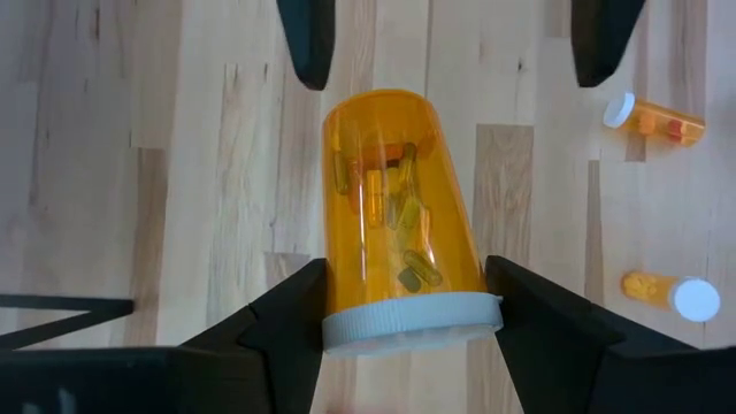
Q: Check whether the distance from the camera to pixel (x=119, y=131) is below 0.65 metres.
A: Yes.
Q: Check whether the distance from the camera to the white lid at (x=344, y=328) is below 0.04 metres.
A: No.
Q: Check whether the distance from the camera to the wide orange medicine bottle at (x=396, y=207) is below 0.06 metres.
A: No.
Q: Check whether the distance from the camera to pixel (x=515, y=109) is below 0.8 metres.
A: Yes.
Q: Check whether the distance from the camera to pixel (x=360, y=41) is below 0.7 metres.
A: Yes.
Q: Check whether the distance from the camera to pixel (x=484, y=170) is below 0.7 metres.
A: Yes.
